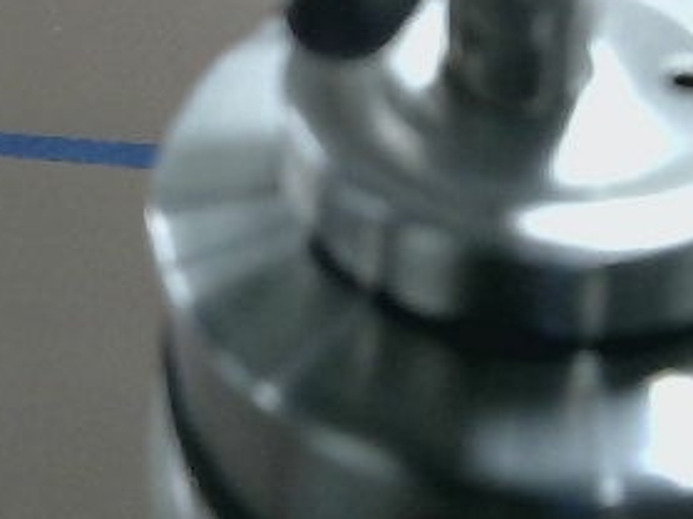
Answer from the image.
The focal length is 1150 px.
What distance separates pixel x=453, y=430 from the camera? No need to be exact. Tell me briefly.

It's roughly 12 cm from the lens.

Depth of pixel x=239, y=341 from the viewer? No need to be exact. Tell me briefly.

13 cm or so.

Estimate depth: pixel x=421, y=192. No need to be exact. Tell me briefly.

It's 12 cm away.

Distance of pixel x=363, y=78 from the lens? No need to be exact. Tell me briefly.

13 cm from the camera.

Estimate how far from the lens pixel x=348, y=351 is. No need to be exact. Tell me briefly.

12 cm from the camera.

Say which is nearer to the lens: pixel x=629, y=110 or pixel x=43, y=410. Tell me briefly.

The nearer one is pixel x=629, y=110.

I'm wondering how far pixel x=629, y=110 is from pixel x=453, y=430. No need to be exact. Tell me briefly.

4 cm or so.

